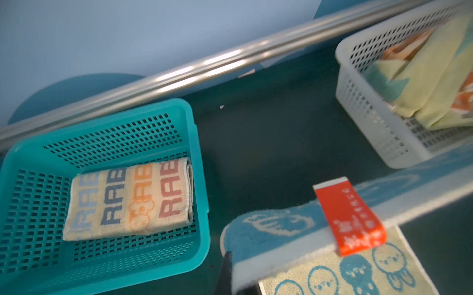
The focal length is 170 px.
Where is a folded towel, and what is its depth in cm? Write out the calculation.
Location: (128, 199)
Endpoints: (121, 168), (132, 235)
Apparent span = sqrt((132 - 121)**2 + (235 - 168)**2) = 68 px
Real span ~ 13.2 cm
Distance from the camera = focal length * real span / apparent span = 170 * 13.2 / 68 = 33.0 cm
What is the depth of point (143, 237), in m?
0.327
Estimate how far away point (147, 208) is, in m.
0.326
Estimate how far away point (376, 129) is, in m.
0.283
